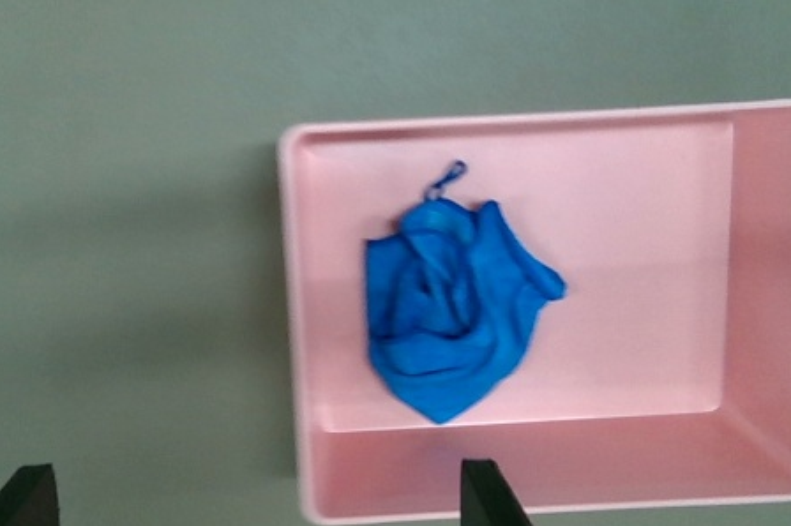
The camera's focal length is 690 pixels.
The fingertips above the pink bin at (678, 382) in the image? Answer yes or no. No.
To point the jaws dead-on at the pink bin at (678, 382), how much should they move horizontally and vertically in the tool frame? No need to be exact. To line the gripper up with the pink bin at (678, 382) in its own frame, it should move 29 centimeters to the right and 9 centimeters down.
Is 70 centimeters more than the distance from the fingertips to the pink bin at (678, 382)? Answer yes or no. yes
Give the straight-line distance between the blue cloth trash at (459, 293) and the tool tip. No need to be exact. The fingertips are 31 centimeters from the blue cloth trash at (459, 293).
